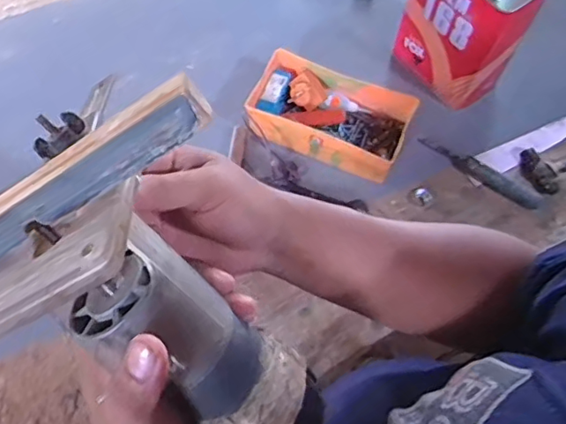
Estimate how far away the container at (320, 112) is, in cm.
89.5
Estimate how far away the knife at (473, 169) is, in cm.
87.1
